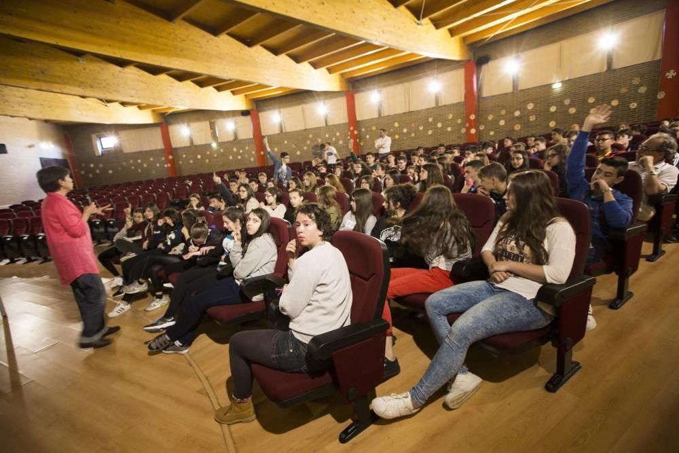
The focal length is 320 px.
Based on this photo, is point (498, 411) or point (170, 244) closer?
point (498, 411)

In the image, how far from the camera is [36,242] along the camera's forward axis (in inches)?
265

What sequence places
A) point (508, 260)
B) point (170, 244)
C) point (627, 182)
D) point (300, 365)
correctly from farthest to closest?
1. point (170, 244)
2. point (627, 182)
3. point (508, 260)
4. point (300, 365)

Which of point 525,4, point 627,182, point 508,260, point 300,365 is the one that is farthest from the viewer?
point 525,4

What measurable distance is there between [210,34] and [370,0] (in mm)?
3563

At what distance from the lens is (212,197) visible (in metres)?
4.82

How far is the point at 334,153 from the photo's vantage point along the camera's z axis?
9.65 m

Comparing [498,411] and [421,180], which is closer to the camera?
[498,411]

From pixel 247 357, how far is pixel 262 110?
45.7 feet

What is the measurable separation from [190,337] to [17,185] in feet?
48.2

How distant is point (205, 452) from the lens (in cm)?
167

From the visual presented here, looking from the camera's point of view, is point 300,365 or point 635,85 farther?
point 635,85

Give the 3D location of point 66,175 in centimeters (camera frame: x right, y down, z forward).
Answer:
(-222, -41, 264)

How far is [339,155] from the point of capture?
1302 cm

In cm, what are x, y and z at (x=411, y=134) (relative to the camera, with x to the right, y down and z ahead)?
(249, -319, 1130)

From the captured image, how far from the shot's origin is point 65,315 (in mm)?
3773

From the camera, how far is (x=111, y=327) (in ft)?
10.3

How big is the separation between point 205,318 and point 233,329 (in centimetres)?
44

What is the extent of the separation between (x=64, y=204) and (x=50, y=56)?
7.06m

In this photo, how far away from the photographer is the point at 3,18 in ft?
15.5

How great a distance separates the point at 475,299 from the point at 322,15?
18.0 ft

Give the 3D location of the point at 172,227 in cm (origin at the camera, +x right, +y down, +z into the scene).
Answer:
(-203, 1, 394)

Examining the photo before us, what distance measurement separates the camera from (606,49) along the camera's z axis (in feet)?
25.0
